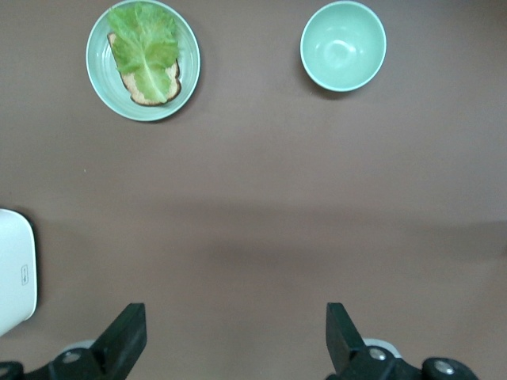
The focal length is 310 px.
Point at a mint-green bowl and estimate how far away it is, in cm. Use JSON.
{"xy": [344, 43], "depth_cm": 51.4}
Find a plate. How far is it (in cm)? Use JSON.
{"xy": [109, 89], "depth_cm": 54.8}
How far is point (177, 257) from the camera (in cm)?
60.5
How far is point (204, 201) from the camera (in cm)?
58.5
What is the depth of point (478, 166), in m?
0.550
